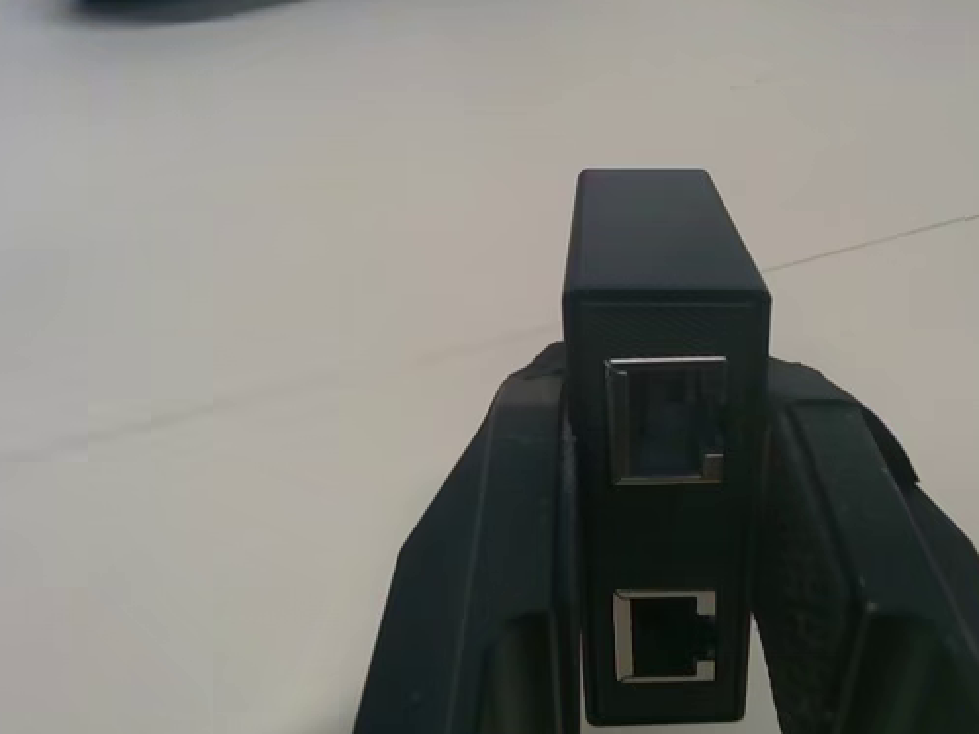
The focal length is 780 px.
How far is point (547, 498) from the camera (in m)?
0.066
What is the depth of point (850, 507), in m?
0.063
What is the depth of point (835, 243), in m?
0.254
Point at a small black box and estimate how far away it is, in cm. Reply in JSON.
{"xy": [664, 294], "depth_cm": 7.0}
